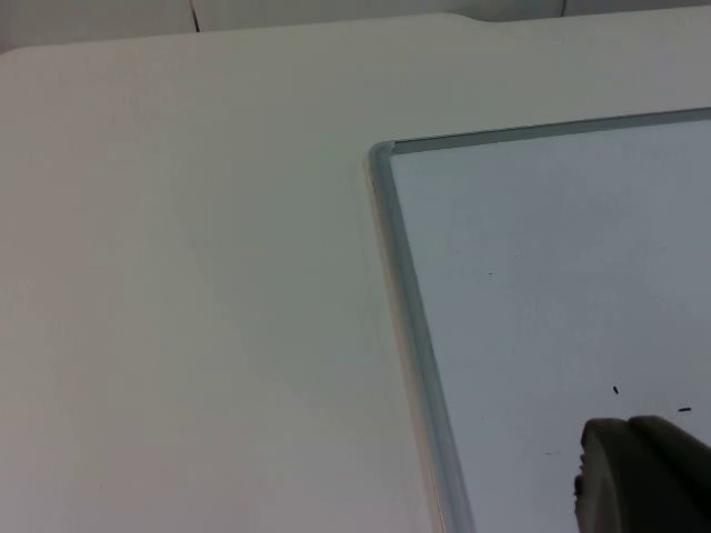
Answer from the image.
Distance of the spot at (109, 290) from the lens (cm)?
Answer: 48.4 centimeters
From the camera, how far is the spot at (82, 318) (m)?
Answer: 0.468 meters
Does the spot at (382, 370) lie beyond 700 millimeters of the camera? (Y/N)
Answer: N
